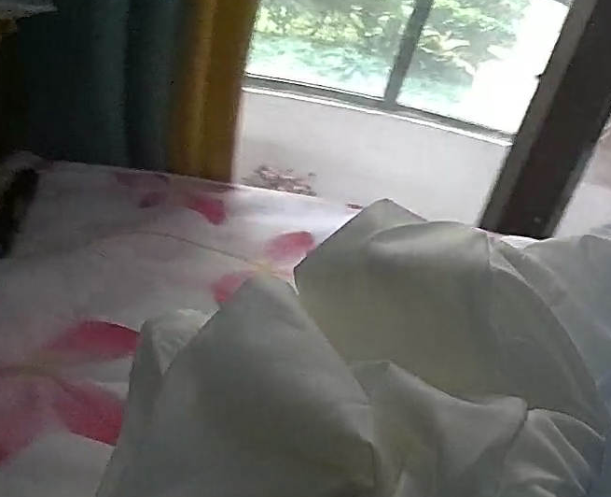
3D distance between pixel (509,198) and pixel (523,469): 50 cm
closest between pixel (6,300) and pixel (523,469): pixel (523,469)
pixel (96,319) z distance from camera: 27 cm
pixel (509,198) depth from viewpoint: 56 cm
